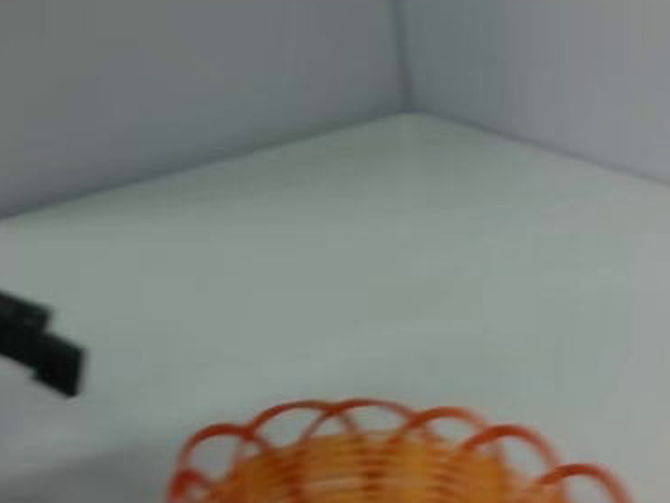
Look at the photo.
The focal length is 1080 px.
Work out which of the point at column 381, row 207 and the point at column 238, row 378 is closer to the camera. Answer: the point at column 238, row 378
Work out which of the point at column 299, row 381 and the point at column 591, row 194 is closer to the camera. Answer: the point at column 299, row 381
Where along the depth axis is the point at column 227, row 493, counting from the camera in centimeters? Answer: ~34.8 centimeters
